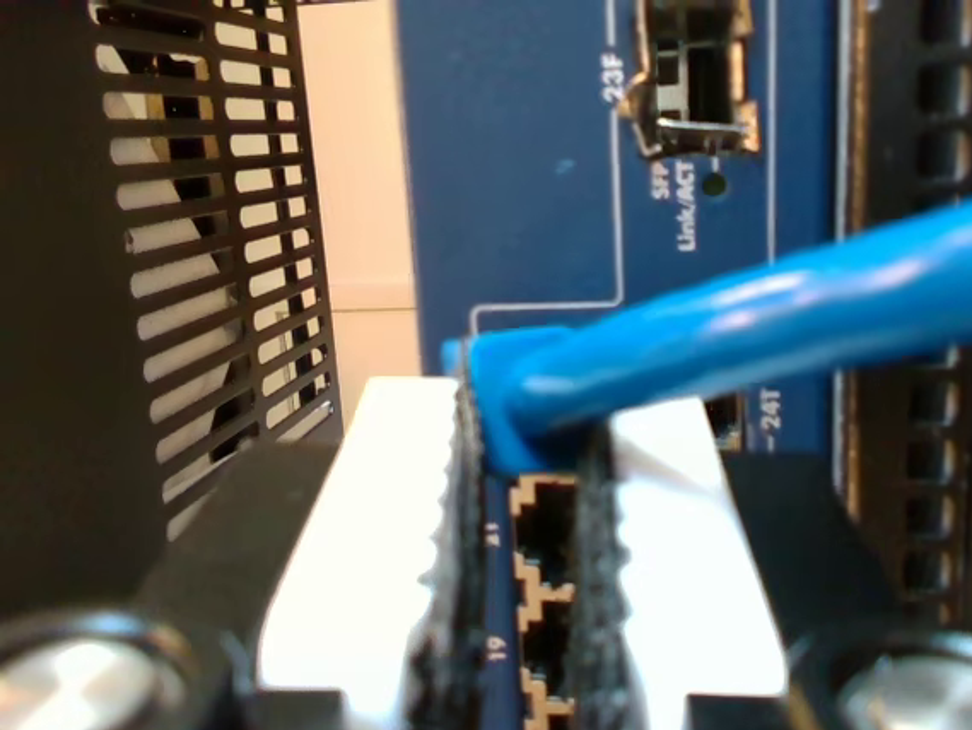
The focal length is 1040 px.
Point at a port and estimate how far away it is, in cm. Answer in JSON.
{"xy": [689, 103], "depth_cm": 11.0}
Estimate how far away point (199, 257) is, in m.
0.406
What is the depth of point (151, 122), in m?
0.375
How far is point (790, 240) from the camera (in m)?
0.112
